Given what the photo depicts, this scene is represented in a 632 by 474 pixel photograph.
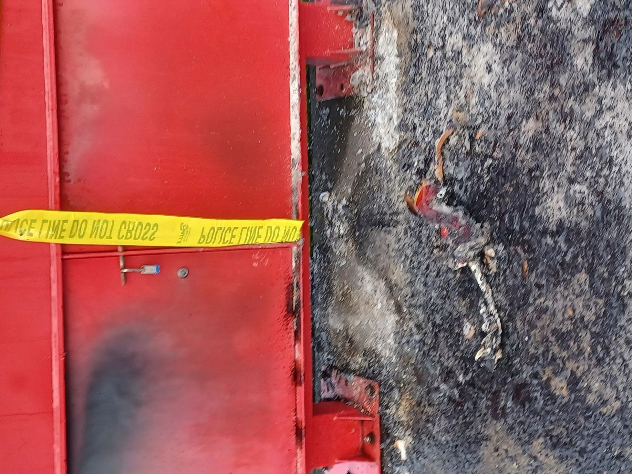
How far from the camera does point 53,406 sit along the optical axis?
2196 mm

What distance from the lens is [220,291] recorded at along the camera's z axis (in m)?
2.42

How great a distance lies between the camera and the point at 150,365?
2332 mm

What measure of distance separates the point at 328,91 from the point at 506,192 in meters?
0.97

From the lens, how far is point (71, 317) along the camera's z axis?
2206 millimetres

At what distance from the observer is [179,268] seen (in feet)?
7.67

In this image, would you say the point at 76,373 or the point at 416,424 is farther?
the point at 416,424

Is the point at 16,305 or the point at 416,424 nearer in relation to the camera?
the point at 16,305

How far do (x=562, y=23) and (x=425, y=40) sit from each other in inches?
22.8

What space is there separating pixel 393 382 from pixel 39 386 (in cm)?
128

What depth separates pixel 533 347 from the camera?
7.31 ft

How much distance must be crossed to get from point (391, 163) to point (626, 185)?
99 cm

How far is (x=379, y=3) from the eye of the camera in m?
2.71

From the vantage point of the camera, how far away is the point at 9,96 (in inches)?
82.0

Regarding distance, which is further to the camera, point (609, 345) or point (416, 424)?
point (416, 424)

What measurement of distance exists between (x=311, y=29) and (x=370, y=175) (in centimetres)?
60

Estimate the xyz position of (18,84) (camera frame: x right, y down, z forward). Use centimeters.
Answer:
(-84, -43, 209)

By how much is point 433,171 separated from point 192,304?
938 mm

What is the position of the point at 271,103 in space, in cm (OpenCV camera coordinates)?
(-15, -45, 247)

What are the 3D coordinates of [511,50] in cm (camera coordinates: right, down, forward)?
(60, -57, 223)

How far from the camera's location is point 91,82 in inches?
86.0
